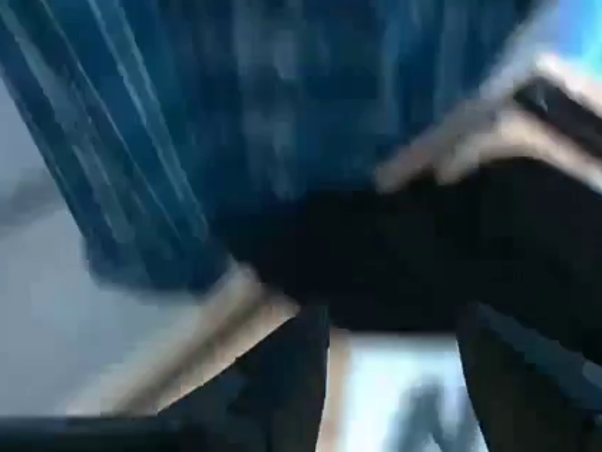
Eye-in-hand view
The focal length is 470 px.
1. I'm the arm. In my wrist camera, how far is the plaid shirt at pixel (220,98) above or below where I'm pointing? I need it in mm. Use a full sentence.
In the tool frame, the up-or-down offset from the tool line to the plaid shirt is 41 mm up.
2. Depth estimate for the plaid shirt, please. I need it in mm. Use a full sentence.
In camera coordinates, the plaid shirt has a depth of 348 mm.
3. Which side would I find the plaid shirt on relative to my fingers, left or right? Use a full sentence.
Compared with the jaws, the plaid shirt is off to the left.
